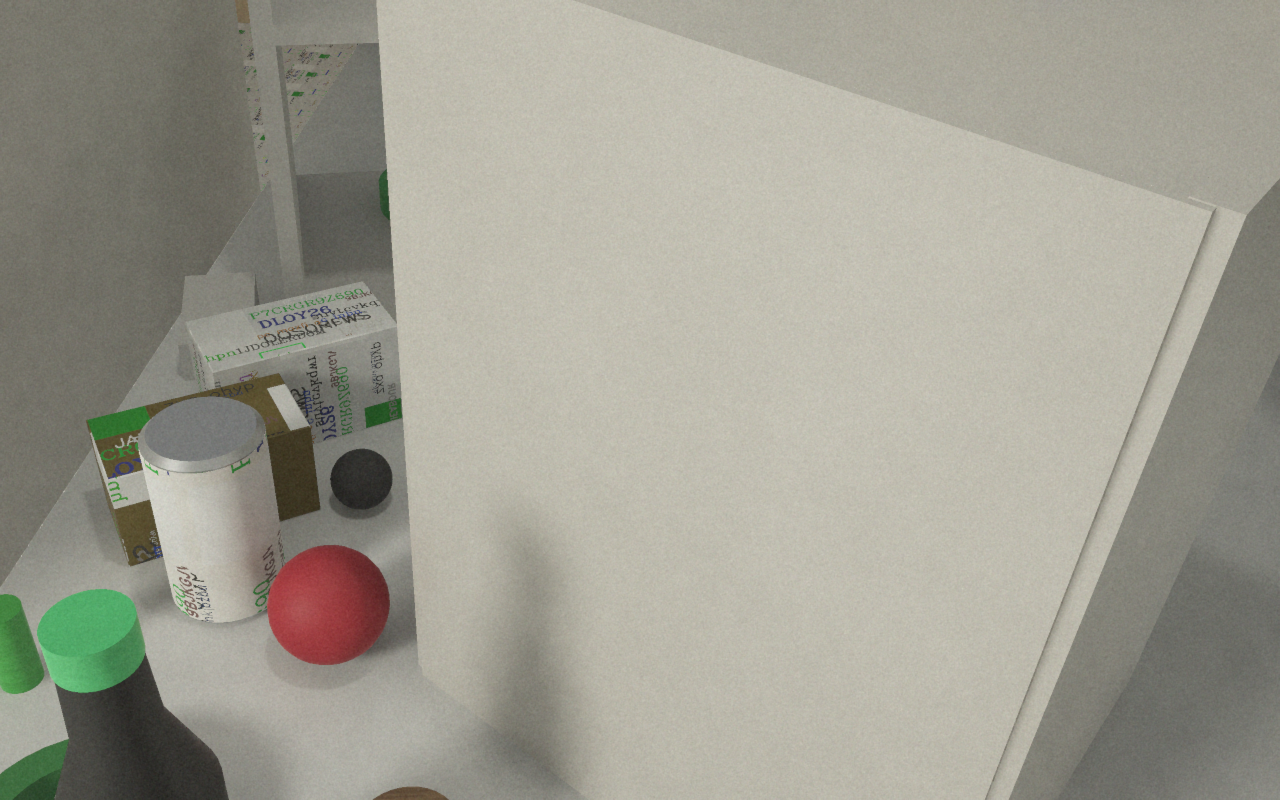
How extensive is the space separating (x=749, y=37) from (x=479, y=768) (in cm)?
41.6

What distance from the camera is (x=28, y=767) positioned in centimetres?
58.0

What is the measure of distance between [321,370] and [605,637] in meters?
0.35

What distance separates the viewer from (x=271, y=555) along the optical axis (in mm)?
687

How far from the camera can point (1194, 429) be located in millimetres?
402

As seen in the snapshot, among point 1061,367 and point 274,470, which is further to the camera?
point 274,470

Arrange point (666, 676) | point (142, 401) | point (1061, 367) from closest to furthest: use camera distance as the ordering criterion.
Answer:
point (1061, 367) → point (666, 676) → point (142, 401)

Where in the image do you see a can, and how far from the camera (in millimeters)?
[214, 506], 638 millimeters

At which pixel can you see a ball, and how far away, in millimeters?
(328, 605), 635 millimeters

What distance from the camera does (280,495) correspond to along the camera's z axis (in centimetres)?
75.5

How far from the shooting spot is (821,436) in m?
0.40

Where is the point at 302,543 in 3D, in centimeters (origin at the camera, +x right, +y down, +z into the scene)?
(-21.4, 9.1, 75.2)

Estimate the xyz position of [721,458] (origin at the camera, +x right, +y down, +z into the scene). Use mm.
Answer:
(30, 22, 440)

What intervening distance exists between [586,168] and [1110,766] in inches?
18.15

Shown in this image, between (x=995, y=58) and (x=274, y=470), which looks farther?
(x=274, y=470)

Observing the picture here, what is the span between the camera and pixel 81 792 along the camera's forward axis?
1.348 feet

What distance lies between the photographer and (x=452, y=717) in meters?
0.65

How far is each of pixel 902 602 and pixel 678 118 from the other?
7.18 inches

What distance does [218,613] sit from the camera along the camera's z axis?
0.68 meters
